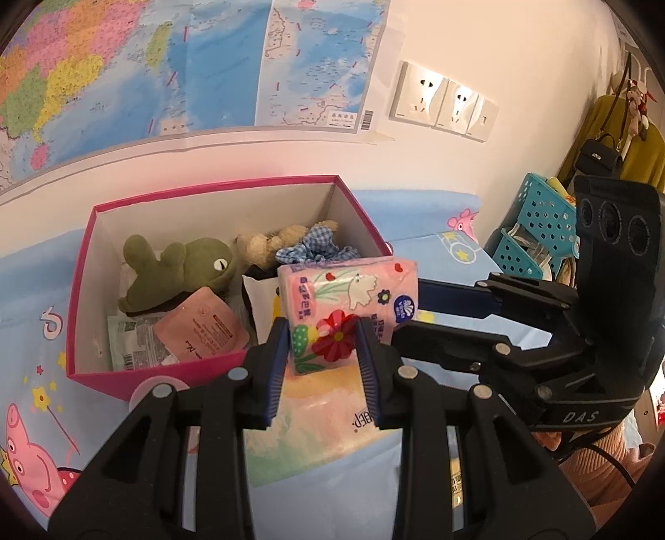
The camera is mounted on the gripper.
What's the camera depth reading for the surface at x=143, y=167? ~0.211 metres
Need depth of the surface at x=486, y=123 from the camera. ~0.347 metres
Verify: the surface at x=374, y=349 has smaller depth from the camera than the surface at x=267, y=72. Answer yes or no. yes
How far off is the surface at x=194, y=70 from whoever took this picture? ~0.165 metres
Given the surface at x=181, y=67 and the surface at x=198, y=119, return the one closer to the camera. the surface at x=181, y=67
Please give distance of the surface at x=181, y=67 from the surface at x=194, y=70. ~0.014 metres
